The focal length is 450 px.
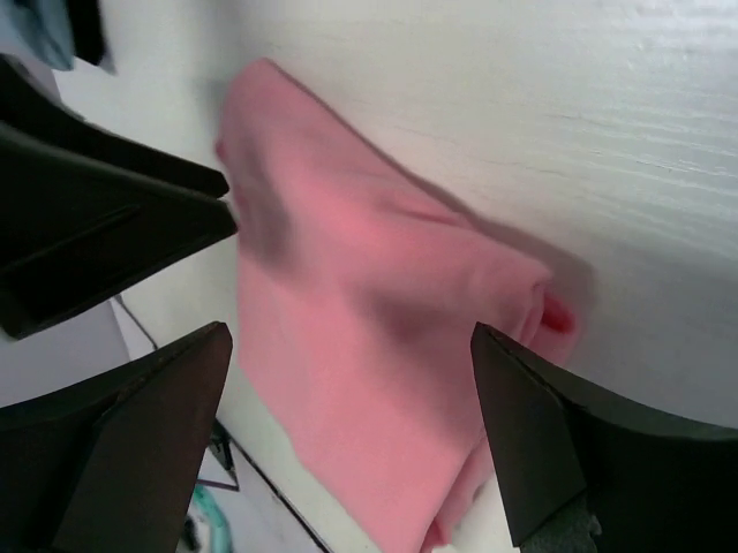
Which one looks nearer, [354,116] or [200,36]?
[354,116]

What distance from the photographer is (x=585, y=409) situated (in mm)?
79

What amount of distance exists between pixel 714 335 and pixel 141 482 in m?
0.152

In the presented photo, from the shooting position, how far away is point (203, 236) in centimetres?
17.8

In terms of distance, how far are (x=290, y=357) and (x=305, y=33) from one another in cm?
16.7

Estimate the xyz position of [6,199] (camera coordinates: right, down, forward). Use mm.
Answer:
(-121, -28, 149)

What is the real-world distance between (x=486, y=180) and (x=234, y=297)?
0.272 metres

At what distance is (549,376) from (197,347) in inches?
3.48

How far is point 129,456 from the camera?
0.287ft

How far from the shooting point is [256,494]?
0.537 metres

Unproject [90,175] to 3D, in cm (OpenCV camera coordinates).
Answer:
(-9.7, -3.8, 15.6)

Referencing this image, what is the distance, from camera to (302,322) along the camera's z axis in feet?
0.759

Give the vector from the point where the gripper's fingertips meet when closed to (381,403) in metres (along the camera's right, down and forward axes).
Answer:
(0.011, 0.037, 0.050)

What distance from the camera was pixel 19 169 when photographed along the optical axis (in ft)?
0.486

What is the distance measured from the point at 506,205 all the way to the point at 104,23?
40.8cm

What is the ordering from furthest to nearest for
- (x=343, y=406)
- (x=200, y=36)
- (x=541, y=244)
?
1. (x=200, y=36)
2. (x=343, y=406)
3. (x=541, y=244)

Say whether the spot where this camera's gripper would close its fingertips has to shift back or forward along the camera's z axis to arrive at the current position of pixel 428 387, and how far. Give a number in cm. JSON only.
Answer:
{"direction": "forward", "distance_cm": 3.0}

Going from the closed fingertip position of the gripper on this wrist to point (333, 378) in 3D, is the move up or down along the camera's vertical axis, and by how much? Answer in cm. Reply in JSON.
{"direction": "down", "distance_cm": 3.0}

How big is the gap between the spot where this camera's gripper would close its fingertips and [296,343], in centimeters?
10.0

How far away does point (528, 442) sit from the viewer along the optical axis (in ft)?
0.324

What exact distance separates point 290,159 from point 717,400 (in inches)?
7.27

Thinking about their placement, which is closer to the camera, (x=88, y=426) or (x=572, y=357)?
(x=88, y=426)

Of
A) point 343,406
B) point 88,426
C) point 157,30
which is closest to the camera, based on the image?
point 88,426

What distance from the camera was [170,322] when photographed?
574mm

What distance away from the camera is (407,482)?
0.200 m

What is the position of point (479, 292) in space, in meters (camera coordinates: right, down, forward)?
(0.038, 0.003, 0.156)

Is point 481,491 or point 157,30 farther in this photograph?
point 157,30
